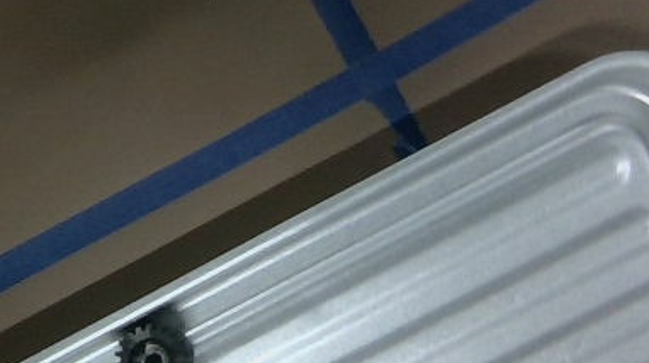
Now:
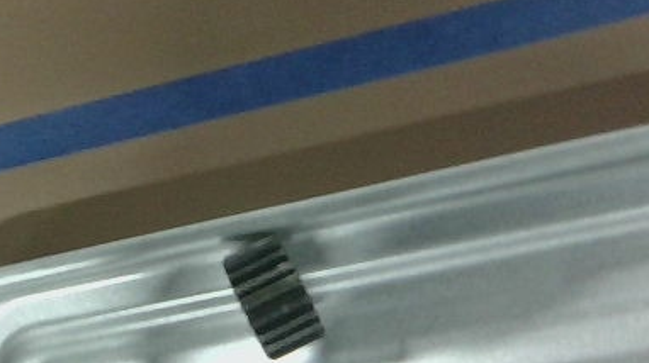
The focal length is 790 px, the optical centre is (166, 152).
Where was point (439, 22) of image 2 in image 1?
[196, 157]
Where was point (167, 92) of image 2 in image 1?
[29, 247]
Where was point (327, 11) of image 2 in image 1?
[123, 166]
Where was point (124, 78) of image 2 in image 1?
out of view
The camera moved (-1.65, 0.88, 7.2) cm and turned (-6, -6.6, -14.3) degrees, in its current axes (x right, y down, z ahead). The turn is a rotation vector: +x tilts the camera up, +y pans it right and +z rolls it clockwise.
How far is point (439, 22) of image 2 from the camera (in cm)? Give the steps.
In image 1: (196, 157)
Lens distortion: small
With the camera's turn undone = (196, 157) rotated by (6, 6.6, 14.3) degrees = (296, 93)
Disparity in x = 296 - 439 = -143 px
Pixels from centre = 296 - 166 = 130 px
Depth = (focal length * move right - pixels from centre * move ahead) / disparity = (790 * (-1.65) - 130 * 7.2) / (-143) = (-1303.5 - 936) / (-143) = -2239.5 / (-143) = 15.7 cm
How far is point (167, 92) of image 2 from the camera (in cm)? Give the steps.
In image 1: (29, 247)
Lens distortion: small
With the camera's turn undone = (29, 247) rotated by (6, 6.6, 14.3) degrees = (112, 139)
Disparity in x = 112 - 167 = -55 px
Pixels from centre = 112 - 166 = -54 px
Depth = (focal length * move right - pixels from centre * move ahead) / disparity = (790 * (-1.65) - (-54) * 7.2) / (-55) = (-1303.5 - (-388.8)) / (-55) = -914.7 / (-55) = 16.6 cm
